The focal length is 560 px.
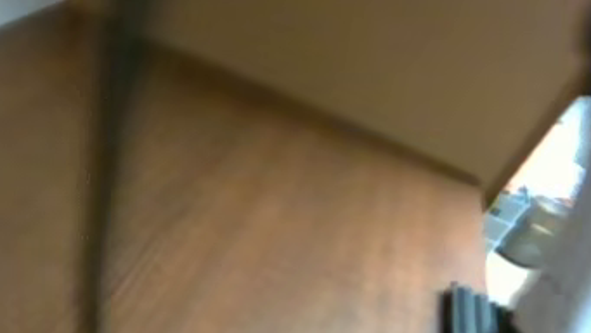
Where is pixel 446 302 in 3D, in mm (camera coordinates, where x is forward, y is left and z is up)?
(685, -178, -163)

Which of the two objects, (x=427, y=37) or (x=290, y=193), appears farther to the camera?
(x=427, y=37)

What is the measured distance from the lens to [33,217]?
1.798ft

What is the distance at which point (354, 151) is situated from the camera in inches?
36.32

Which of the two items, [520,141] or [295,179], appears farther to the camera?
[520,141]

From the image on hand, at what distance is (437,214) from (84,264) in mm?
527

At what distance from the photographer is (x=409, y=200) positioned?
0.86m

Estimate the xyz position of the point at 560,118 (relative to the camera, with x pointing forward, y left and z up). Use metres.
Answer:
(0.928, -0.402, 0.070)

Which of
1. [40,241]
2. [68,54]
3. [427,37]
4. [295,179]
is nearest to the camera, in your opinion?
[40,241]

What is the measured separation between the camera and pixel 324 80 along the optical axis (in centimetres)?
99.5

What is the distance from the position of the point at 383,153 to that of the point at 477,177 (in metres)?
0.18

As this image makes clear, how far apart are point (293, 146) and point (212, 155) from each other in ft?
0.50

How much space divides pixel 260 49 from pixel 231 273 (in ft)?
1.69

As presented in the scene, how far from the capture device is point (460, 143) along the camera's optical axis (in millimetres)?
986

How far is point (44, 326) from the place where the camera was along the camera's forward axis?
1.474ft

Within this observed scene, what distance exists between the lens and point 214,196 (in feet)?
2.27

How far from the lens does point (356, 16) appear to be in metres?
0.93

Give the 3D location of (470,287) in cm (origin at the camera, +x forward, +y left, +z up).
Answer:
(73.0, -21.8, -15.3)

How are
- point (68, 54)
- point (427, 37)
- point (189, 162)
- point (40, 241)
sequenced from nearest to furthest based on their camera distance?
point (40, 241)
point (189, 162)
point (68, 54)
point (427, 37)

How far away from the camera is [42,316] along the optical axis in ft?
1.50

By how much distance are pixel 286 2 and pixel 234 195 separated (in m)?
0.39

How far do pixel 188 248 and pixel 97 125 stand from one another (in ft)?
0.79
